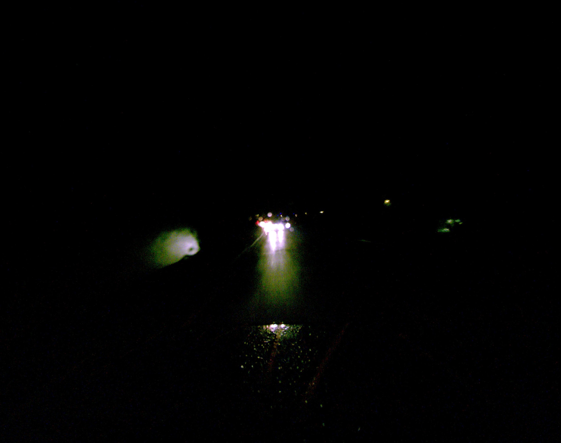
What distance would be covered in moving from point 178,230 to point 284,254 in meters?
4.94

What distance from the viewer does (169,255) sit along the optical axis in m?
6.81

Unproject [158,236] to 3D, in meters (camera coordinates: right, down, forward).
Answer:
(-3.96, 0.42, 6.35)

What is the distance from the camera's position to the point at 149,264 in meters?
5.56

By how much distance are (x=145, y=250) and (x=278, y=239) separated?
13.0 meters

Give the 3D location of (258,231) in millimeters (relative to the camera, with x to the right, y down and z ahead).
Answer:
(-3428, 1202, 29564)

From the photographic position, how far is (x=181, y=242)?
8.12 metres

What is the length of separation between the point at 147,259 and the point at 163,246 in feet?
3.30

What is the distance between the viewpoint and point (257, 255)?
9870 millimetres

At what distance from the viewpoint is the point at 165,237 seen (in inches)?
267

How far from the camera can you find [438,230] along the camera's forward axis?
2400 inches

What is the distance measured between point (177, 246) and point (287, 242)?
8.66m

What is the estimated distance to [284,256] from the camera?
9.43 metres

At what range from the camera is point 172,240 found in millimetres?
7247

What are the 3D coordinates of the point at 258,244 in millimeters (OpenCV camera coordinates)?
(-1651, 1539, 14266)

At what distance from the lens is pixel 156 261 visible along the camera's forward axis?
19.6 ft
